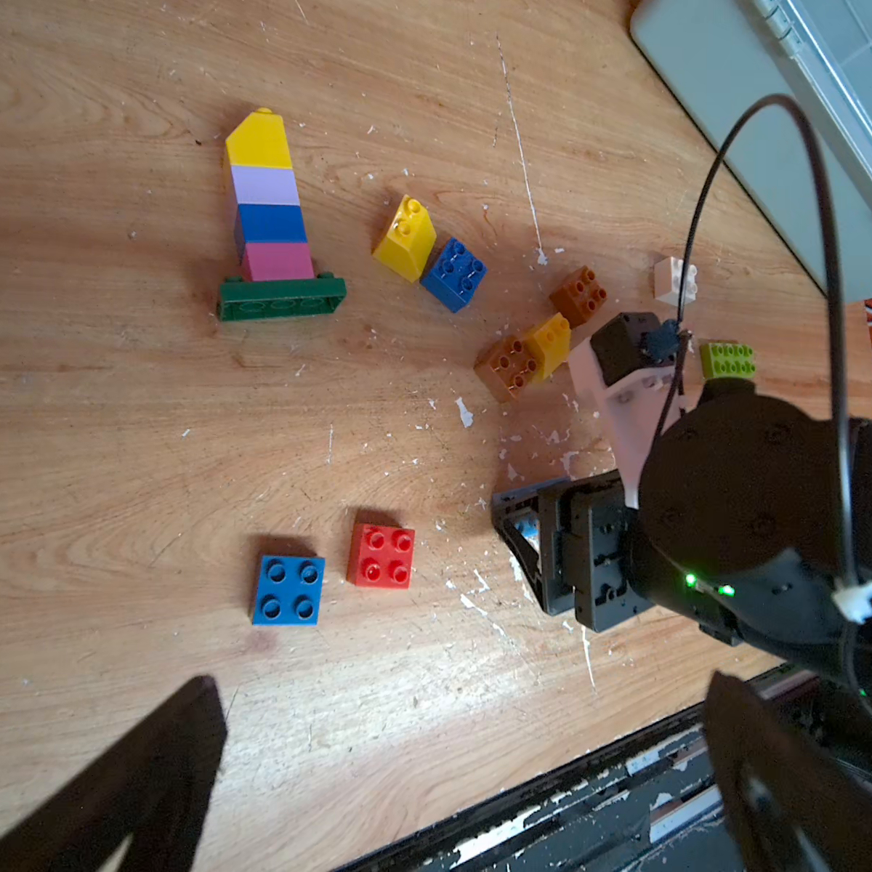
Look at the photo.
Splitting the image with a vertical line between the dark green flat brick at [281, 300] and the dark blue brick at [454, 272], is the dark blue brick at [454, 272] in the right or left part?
Right

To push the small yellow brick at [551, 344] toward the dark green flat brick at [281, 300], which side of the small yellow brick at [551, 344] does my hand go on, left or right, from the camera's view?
Right

